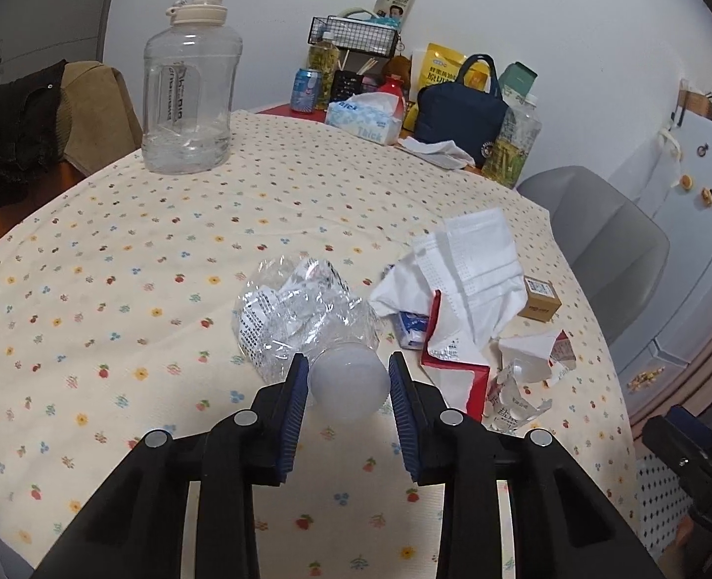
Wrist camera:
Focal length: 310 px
Between the surface at (198, 133) and the surface at (487, 148), the one lying at greater depth is the surface at (487, 148).
The distance from the camera to the surface at (440, 123) comes out to twenty-five inches.
From the surface at (487, 148) to the surface at (466, 63) it is nine inches.
Between the surface at (305, 115) and the surface at (151, 421), the one closer to the camera is the surface at (151, 421).
The surface at (466, 63) has a depth from the camera of twenty-two inches.
Looking through the camera, the surface at (561, 78) is about twenty-seven inches away.
The vector from the surface at (440, 123) to the surface at (305, 115) has a length of thirteen inches.
